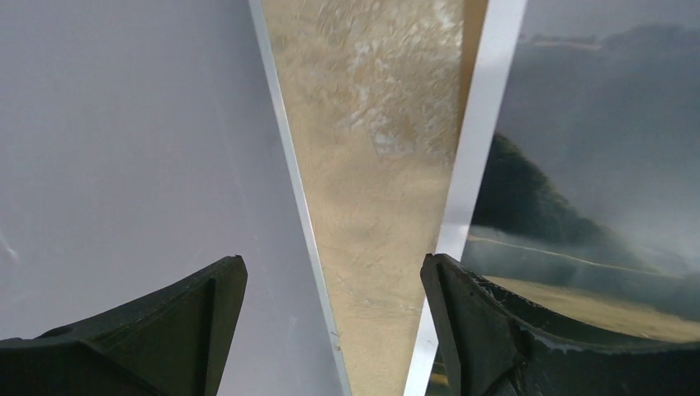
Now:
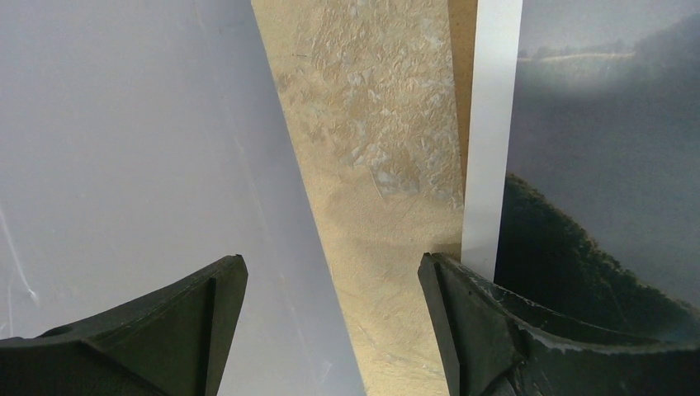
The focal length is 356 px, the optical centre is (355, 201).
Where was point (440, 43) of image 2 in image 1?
[451, 24]
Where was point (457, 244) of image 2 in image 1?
[443, 197]
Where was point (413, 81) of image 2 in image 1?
[421, 54]
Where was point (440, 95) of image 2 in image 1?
[445, 69]
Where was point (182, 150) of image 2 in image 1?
[167, 104]
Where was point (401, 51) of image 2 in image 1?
[413, 27]
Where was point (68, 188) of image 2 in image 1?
[53, 137]
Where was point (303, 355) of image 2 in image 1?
[273, 312]
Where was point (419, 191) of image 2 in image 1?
[415, 152]
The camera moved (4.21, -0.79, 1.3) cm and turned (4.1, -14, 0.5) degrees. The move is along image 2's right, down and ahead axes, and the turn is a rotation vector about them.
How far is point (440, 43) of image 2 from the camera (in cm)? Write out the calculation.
In image 1: (451, 24)
Lens distortion: small
Corrected for the turn = (451, 24) rotated by (-4.1, 14, -0.5) degrees = (546, 38)
Parallax in x = 546 - 440 = 106 px
Pixels from centre = 546 - 355 = 191 px
Depth = (focal length * move right - pixels from centre * move ahead) / parallax = (356 * 4.21 - 191 * 1.3) / 106 = (1498.76 - 248.3) / 106 = 1250.46 / 106 = 11.8 cm
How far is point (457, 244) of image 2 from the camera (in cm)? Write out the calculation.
In image 1: (443, 197)
Lens distortion: small
Corrected for the turn = (443, 197) rotated by (-4.1, 14, -0.5) degrees = (544, 222)
Parallax in x = 544 - 457 = 87 px
Pixels from centre = 544 - 355 = 189 px
Depth = (focal length * move right - pixels from centre * move ahead) / parallax = (356 * 4.21 - 189 * 1.3) / 87 = (1498.76 - 245.7) / 87 = 1253.06 / 87 = 14.4 cm
